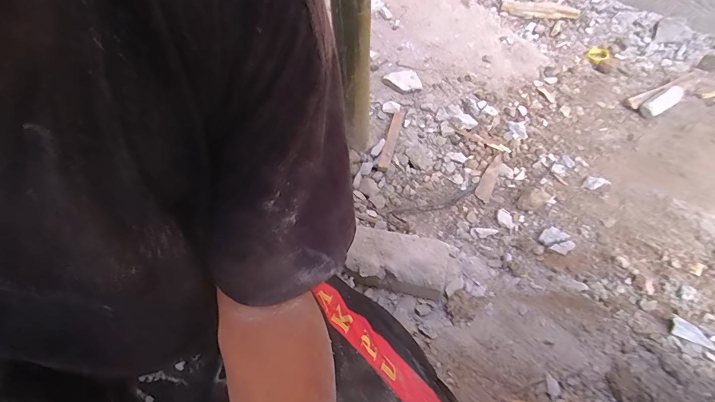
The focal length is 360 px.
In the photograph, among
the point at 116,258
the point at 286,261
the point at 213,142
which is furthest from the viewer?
the point at 286,261

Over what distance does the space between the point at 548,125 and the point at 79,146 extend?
971 millimetres

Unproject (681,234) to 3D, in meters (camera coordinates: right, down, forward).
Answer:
(0.600, 0.062, 0.673)

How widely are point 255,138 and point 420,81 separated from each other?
0.859 m

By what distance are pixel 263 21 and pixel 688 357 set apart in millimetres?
735

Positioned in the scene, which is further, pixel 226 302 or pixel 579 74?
pixel 579 74

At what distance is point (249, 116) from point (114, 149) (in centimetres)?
6.2

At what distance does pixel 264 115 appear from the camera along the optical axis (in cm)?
18.9

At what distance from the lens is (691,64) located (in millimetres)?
904

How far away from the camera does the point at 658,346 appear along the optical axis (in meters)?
0.563

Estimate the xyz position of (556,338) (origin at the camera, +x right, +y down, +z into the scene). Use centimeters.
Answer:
(32.5, 22.5, 59.5)

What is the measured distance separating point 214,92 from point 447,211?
693mm

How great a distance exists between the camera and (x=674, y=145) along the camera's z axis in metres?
0.784

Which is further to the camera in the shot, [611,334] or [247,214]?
[611,334]

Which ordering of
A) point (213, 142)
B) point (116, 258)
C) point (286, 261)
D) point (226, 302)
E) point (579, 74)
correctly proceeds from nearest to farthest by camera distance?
point (213, 142)
point (116, 258)
point (286, 261)
point (226, 302)
point (579, 74)

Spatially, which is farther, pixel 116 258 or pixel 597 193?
pixel 597 193

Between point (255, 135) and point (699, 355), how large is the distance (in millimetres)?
723

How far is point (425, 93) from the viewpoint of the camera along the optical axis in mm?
970

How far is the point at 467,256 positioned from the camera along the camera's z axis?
72.6 centimetres

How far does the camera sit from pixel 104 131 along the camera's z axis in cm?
15.6

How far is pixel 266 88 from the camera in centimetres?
18.1

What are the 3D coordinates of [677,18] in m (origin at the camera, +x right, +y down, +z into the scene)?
(0.836, -0.476, 0.949)

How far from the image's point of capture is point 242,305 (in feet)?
0.985
